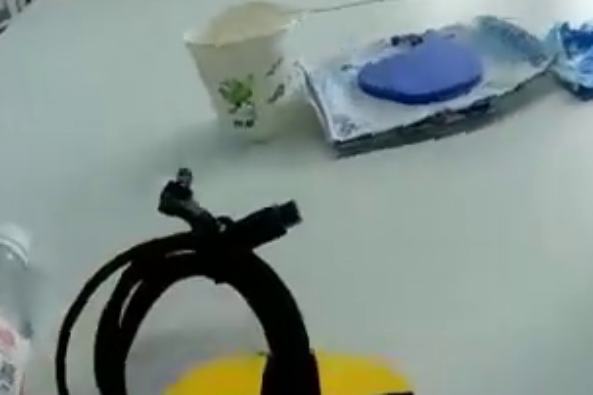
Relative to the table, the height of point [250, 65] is 6.3 cm.
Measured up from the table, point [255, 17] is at 7.4 cm.
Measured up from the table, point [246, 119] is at 2.2 cm.
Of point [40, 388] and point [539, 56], point [40, 388] is lower.
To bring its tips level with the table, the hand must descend 6.1 cm.
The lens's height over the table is 18.1 cm.
